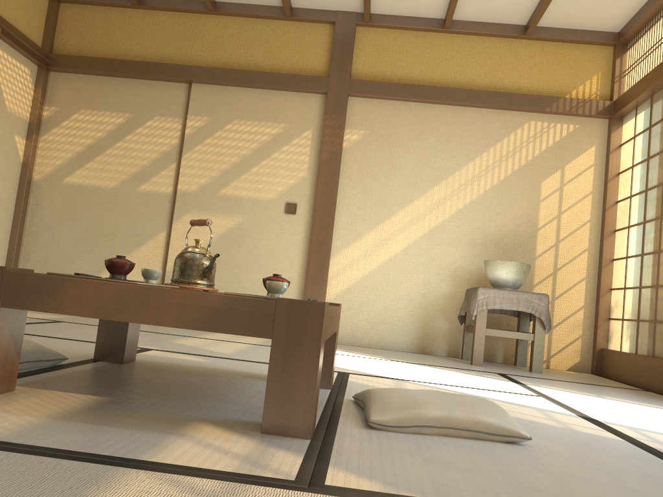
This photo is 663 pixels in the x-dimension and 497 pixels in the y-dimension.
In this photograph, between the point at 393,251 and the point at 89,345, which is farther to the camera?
the point at 393,251

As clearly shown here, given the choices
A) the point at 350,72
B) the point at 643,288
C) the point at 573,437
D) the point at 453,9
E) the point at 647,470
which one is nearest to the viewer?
the point at 647,470

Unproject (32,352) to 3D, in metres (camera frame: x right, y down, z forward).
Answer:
(-1.07, 0.37, 2.04)

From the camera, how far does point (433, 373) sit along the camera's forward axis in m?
3.39

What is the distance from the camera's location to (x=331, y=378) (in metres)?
2.33

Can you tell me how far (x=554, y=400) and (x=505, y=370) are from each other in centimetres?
139

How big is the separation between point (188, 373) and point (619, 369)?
353 centimetres

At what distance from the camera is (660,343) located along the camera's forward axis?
396cm

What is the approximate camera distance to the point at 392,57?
206 inches

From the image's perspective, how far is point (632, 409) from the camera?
9.13ft

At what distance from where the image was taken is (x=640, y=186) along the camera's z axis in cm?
453

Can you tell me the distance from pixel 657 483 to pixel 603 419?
101 centimetres

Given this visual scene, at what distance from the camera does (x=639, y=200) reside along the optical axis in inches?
178

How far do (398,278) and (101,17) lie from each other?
372cm

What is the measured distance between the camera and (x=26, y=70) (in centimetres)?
519

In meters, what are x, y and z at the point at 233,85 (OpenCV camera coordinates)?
(-0.90, -1.50, 5.28)

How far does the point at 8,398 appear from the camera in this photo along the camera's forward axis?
1.54 meters

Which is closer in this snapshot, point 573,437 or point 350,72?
point 573,437

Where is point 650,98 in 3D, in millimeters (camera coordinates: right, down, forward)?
(2507, -1183, 4514)

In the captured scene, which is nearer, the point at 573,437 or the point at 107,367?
the point at 573,437

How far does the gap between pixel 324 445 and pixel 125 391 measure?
2.47ft

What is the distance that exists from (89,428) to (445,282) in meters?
4.00

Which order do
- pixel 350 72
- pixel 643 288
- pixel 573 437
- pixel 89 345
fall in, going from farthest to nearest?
1. pixel 350 72
2. pixel 643 288
3. pixel 89 345
4. pixel 573 437
